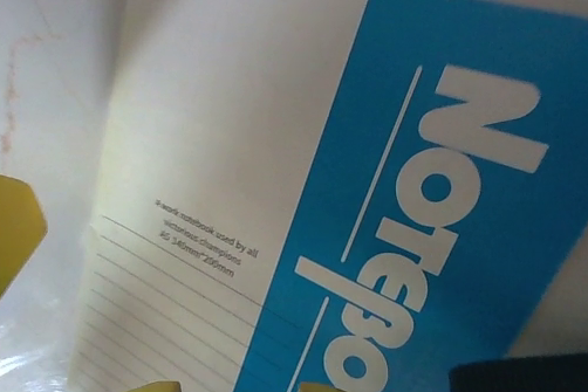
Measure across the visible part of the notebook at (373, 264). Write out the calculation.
True span: about 14.8 cm
Edges: (94, 216), (542, 293)
Span in pixels = sqrt((542 - 94)^2 + (293 - 216)^2) = 455 px
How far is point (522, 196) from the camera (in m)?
0.102
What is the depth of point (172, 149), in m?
0.154
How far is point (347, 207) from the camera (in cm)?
12.5
